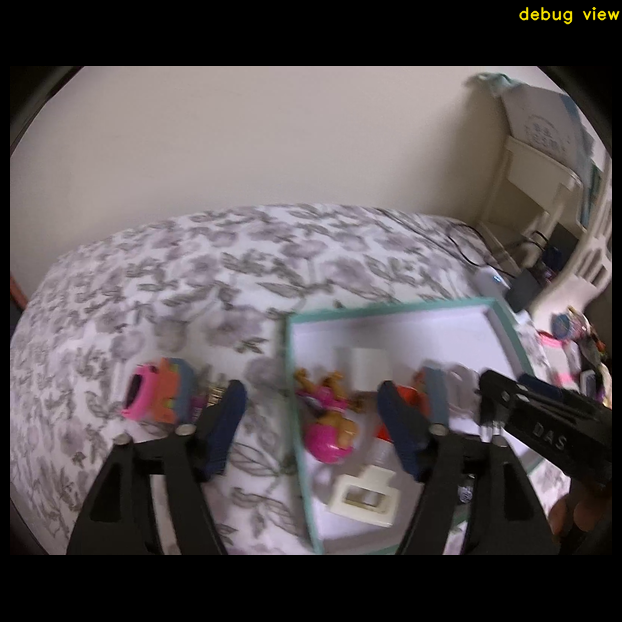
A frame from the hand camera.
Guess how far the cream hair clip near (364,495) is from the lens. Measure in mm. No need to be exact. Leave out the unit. 153
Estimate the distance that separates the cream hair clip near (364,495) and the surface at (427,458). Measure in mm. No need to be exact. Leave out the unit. 130
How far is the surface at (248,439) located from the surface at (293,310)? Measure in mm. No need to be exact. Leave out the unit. 149
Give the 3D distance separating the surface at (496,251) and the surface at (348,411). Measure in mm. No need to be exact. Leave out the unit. 516
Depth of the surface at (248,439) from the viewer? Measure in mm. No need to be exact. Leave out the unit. 185
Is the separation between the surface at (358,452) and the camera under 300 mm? yes
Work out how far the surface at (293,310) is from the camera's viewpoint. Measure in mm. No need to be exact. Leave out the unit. 266
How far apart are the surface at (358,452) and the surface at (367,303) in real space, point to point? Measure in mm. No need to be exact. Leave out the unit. 170
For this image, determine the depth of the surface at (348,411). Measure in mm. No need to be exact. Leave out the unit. 193
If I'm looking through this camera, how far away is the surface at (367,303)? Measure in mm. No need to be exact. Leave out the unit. 274
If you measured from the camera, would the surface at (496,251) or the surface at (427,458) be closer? surface at (427,458)
